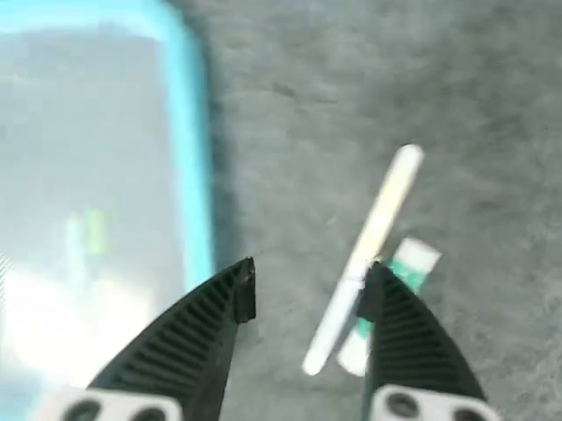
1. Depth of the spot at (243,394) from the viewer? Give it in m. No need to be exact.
0.24
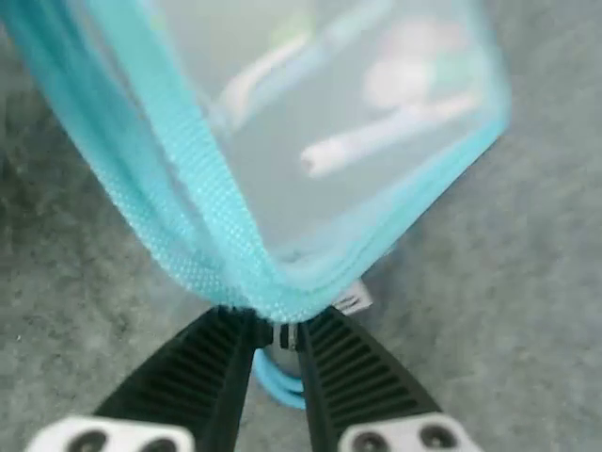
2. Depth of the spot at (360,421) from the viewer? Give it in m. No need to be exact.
0.08
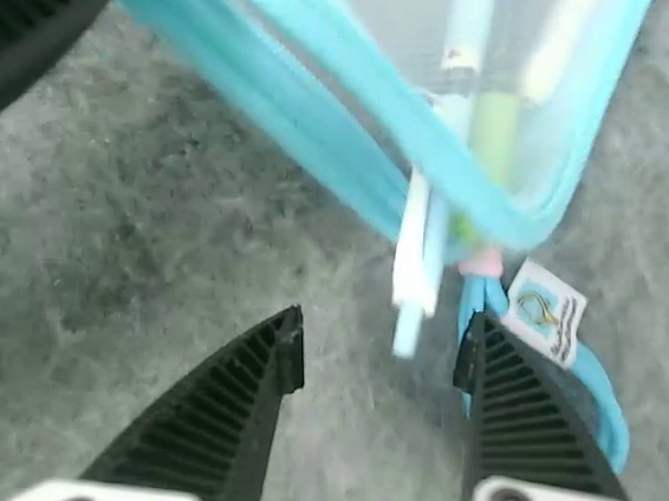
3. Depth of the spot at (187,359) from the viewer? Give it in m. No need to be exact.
0.18
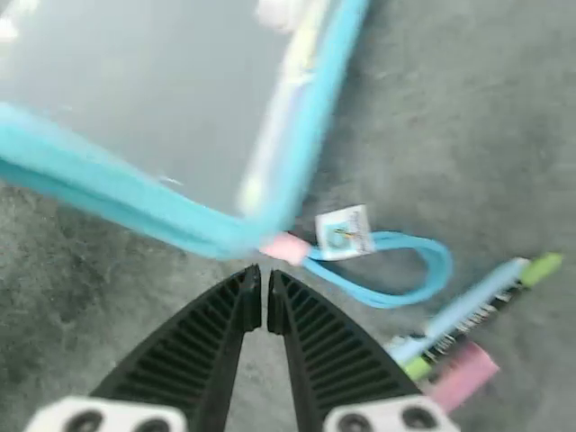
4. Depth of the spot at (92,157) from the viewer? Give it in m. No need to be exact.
0.17
